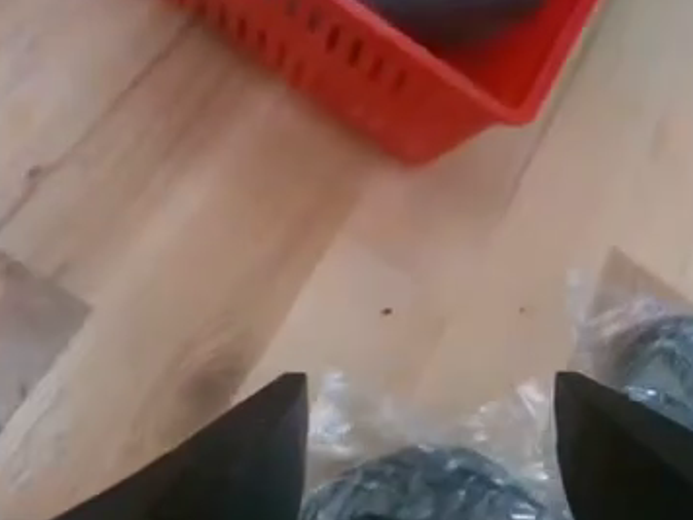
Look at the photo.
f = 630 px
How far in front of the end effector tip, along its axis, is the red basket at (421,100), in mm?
82

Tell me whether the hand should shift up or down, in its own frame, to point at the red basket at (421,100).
up

